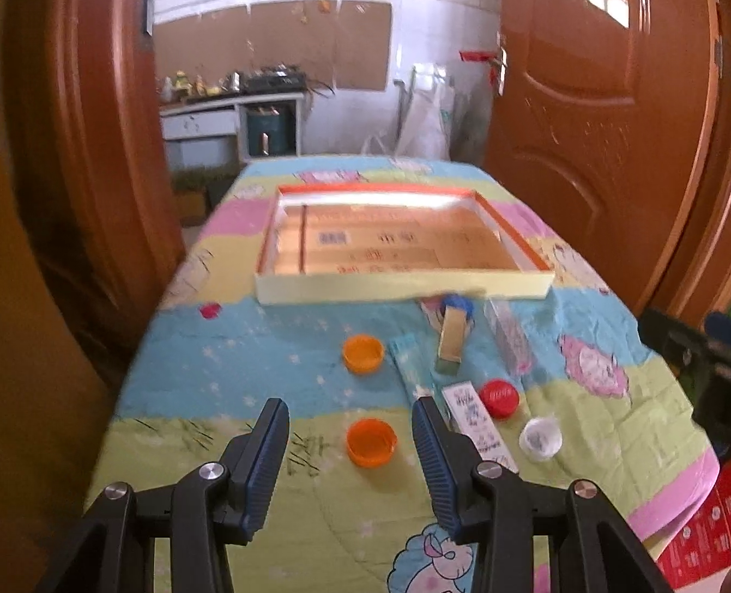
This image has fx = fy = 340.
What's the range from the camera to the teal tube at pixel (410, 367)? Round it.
About 0.24 metres.
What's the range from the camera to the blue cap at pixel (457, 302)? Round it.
About 0.29 metres.
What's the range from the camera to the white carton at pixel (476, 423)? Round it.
About 0.20 metres.
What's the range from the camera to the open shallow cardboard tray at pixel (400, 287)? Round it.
About 0.30 metres.
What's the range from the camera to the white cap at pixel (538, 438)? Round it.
About 0.19 metres.
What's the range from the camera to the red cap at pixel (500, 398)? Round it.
About 0.21 metres.
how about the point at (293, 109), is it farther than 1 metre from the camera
Yep.
